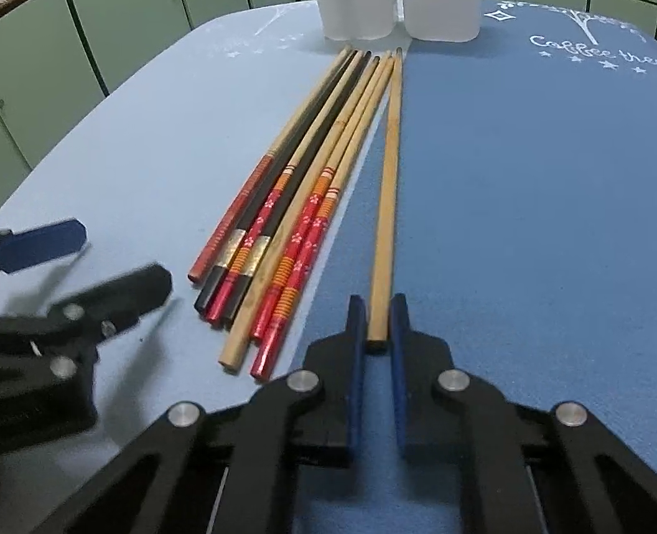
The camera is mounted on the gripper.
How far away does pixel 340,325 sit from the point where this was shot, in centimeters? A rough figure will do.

Looks like 13 cm.

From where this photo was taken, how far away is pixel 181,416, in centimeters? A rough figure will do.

About 7 cm from the camera.

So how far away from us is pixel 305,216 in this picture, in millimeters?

It's 160 mm away.

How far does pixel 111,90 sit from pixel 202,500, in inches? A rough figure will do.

It comes to 64 in.

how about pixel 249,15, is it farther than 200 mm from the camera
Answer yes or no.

yes

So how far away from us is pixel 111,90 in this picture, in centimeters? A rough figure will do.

Its depth is about 123 cm.

